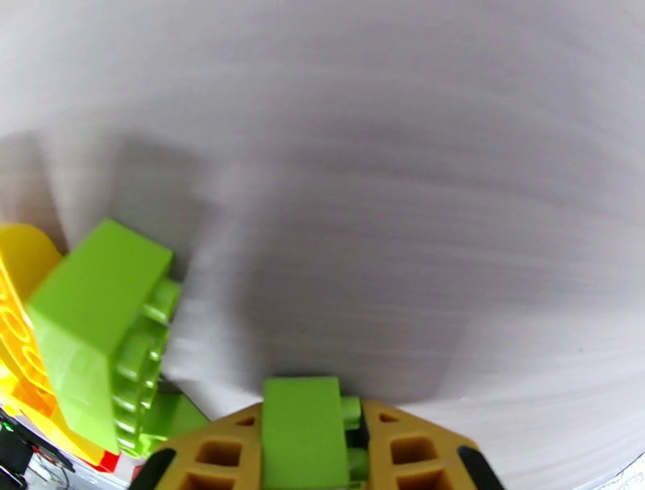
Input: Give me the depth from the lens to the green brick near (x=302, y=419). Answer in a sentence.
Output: In camera coordinates, the green brick near (x=302, y=419) has a depth of 7.1 cm.
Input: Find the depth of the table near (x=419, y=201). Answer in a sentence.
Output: Seen from the camera, the table near (x=419, y=201) lies at a depth of 5.9 cm.
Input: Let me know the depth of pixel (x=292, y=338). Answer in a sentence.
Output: In this image, the depth of pixel (x=292, y=338) is roughly 8.0 cm.
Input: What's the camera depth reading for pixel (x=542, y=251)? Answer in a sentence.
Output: Pixel (x=542, y=251) sits 6.2 cm from the camera.
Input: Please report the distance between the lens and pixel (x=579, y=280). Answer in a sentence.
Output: Relative to the camera, pixel (x=579, y=280) sits at a depth of 6.4 cm.
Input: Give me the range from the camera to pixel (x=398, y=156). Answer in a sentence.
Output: The depth at pixel (x=398, y=156) is 5.5 cm.
